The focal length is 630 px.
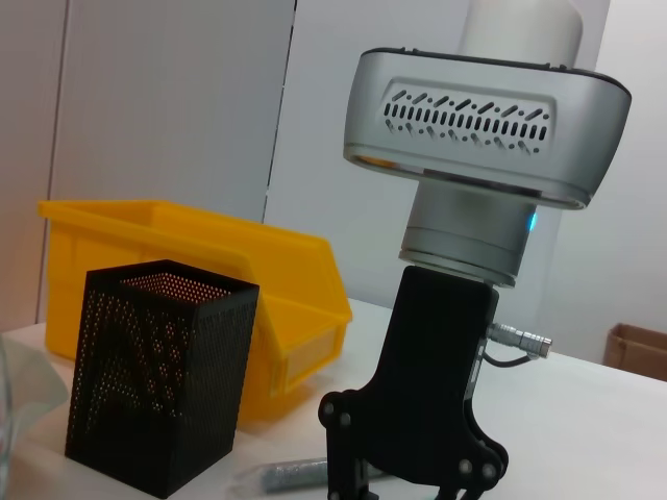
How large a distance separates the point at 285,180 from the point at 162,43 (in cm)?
32.3

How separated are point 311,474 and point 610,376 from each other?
1.574ft

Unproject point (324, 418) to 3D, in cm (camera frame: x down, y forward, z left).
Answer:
(7.1, 27.1, 0.1)

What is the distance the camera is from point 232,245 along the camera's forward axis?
576 mm

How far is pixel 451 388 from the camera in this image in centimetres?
24.9

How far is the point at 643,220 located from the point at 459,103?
2.633m

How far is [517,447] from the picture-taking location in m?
0.493

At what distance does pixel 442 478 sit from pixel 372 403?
0.039m

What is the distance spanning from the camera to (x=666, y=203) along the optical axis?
2.515 m

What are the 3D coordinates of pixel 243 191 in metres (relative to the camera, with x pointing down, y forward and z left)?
(-0.086, 0.887, 0.117)

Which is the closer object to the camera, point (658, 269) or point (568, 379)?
point (568, 379)

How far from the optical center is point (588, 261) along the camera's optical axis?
264.0cm

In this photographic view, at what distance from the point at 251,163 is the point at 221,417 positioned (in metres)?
0.559

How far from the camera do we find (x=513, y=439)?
1.664 ft

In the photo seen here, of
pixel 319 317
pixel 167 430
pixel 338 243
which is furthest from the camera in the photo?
pixel 338 243

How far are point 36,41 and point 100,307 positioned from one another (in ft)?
0.945

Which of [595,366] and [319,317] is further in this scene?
[595,366]

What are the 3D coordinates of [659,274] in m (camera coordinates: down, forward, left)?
(0.087, 2.558, -1.325)

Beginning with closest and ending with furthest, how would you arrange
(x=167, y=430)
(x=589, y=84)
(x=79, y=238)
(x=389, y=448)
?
1. (x=589, y=84)
2. (x=389, y=448)
3. (x=167, y=430)
4. (x=79, y=238)

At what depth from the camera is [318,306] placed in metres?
0.553

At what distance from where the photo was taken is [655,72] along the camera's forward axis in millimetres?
2394

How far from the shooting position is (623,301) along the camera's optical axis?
102.74 inches

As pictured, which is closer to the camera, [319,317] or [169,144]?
[319,317]
